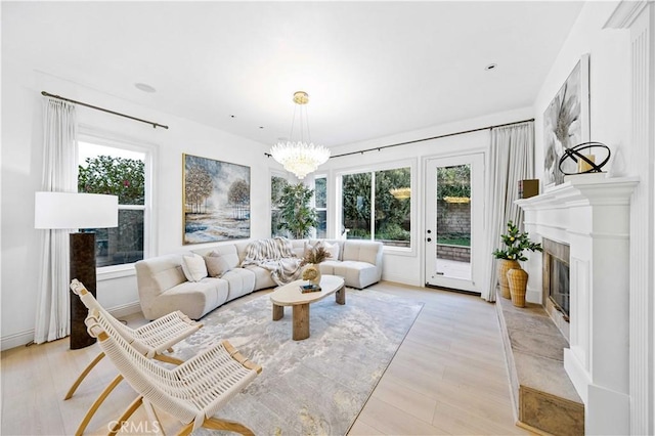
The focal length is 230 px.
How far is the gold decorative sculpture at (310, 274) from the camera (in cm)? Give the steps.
Edges: (313, 263), (314, 285)
Actual span ~ 27.3 cm
Span in pixels = sqrt((314 - 313)**2 + (285 - 263)**2) = 22 px
Depth = focal length * actual span / span in pixels = 230 * 27.3 / 22 = 285.4 cm
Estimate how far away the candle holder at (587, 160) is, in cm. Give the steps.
Edges: (558, 160), (611, 156)
Actual span ~ 34.3 cm
Span in pixels = sqrt((611 - 558)**2 + (160 - 156)**2) = 53 px
Depth = focal length * actual span / span in pixels = 230 * 34.3 / 53 = 148.8 cm
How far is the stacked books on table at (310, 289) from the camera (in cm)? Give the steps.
Edges: (300, 289), (321, 287)
Actual span ~ 25.5 cm
Span in pixels = sqrt((321 - 300)**2 + (289 - 287)**2) = 21 px
Depth = focal length * actual span / span in pixels = 230 * 25.5 / 21 = 279.3 cm
